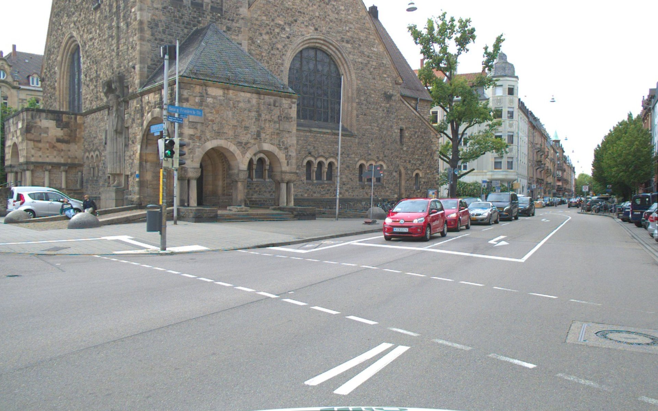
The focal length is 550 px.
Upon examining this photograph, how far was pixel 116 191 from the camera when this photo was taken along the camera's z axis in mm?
32649

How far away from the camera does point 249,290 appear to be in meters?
9.02

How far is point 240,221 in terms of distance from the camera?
27395 millimetres

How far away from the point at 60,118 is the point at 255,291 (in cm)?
3477

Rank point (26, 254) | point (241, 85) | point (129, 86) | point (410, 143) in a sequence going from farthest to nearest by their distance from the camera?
point (410, 143), point (129, 86), point (241, 85), point (26, 254)

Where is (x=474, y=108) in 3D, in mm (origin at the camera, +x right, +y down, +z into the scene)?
(17462, -11156, 69171)

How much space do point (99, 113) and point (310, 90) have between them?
592 inches

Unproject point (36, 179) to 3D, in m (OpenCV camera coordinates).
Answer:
(-20.20, -1.43, 37.56)

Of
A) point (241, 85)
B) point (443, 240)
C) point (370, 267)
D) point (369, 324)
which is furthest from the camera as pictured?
point (241, 85)

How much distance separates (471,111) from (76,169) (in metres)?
46.9

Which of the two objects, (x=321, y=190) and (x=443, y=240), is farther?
(x=321, y=190)

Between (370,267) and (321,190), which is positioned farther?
(321,190)

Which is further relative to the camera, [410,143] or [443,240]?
[410,143]

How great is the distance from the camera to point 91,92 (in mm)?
37808

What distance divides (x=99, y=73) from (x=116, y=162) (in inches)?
284

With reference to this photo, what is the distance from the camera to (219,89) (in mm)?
28378

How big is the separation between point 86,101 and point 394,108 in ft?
78.5

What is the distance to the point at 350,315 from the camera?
7.26 meters

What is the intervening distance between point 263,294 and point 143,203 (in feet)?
80.9

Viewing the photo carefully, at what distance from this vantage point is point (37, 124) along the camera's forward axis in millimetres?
37195

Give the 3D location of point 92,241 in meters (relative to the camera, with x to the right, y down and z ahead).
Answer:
(-8.13, 1.27, 18.55)

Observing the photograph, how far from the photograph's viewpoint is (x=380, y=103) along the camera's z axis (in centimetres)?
4590

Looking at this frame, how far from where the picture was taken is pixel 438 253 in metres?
15.4
